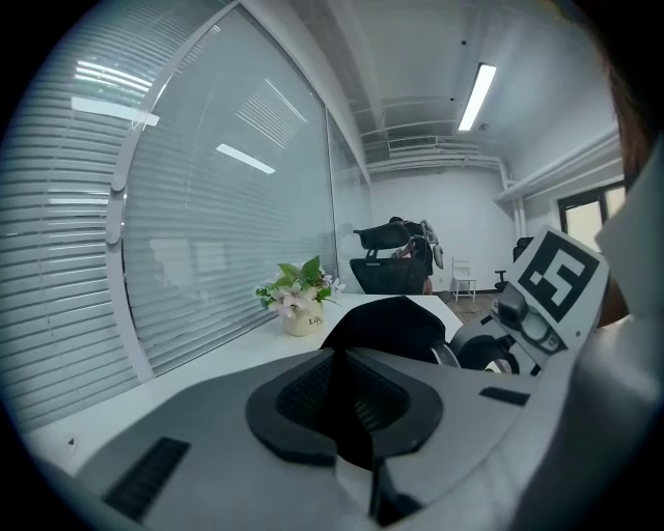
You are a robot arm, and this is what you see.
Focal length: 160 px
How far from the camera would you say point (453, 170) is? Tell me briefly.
I'd estimate 247.6 cm.
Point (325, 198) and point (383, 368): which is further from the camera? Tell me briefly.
Point (325, 198) sits farther back.
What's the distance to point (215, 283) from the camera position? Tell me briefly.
The camera is 35.4 cm from point (215, 283).
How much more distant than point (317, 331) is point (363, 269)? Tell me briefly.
Close to 55.8 cm.
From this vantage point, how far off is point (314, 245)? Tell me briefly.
Its depth is about 86.9 cm.
